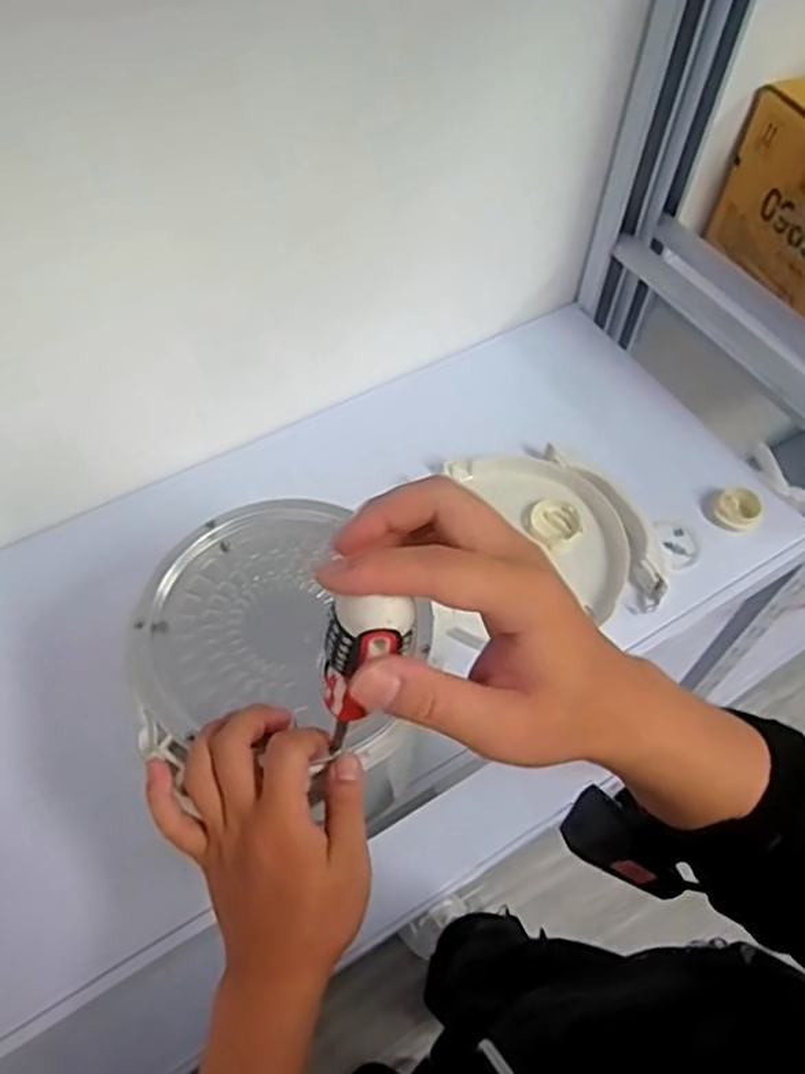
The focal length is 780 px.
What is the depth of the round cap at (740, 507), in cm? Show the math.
Edge pixels: (712, 509), (763, 509)
True size ≈ 5.3 cm
Size in pixels = 763 − 712 = 51 px
Distance from the camera = focal length × true size ÷ size in pixels = 780 × 5.3 ÷ 51 = 81.1 cm
